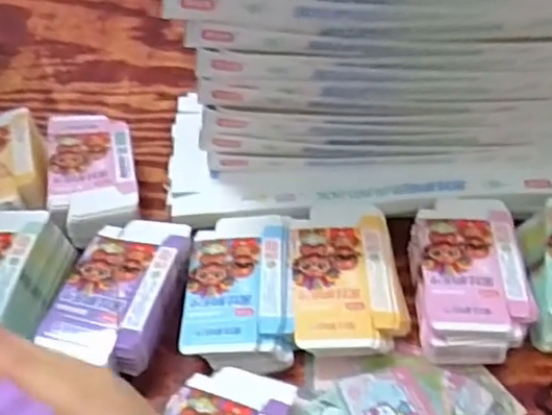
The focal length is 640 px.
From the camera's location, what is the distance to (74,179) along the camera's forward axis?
0.631m

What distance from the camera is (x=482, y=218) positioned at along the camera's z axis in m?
0.601

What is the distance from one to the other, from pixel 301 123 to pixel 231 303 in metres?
0.177

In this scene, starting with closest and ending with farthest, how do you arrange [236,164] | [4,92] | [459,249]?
[459,249], [236,164], [4,92]

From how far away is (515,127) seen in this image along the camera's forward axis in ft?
1.937

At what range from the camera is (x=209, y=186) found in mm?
645

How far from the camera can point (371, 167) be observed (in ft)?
2.075

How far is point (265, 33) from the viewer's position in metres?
0.505

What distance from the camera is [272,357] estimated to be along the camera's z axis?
1.733 ft

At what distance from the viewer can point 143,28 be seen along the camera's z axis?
2.933 feet

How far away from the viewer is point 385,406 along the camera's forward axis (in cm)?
51.4

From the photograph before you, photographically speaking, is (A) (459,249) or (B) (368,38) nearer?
(B) (368,38)

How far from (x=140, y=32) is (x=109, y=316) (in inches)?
19.65

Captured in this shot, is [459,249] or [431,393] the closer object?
[431,393]

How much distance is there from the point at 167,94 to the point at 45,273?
315mm

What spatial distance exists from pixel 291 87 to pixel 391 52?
0.088 metres

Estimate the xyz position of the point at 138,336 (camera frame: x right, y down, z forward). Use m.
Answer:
(-0.111, 0.103, 0.510)

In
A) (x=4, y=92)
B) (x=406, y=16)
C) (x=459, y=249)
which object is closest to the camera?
(x=406, y=16)

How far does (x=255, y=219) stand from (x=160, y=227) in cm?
9.2

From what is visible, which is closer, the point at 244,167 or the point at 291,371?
the point at 291,371

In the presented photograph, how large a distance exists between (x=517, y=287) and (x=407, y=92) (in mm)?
191

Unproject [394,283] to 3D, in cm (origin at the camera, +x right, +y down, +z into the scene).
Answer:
(10.4, 6.7, 56.8)

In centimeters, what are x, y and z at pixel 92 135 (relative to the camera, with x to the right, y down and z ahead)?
(-19.9, -7.8, 68.3)
